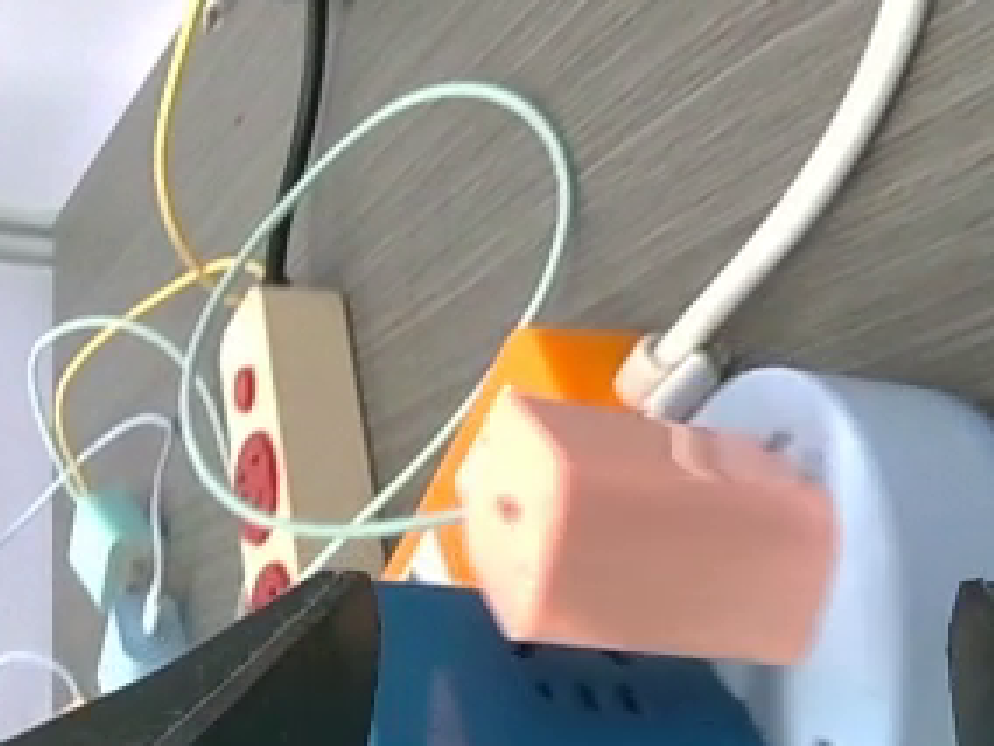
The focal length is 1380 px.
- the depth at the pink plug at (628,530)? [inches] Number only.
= 7.1
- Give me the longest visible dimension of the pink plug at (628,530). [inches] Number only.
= 2.1
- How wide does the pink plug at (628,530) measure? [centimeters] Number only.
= 3.2
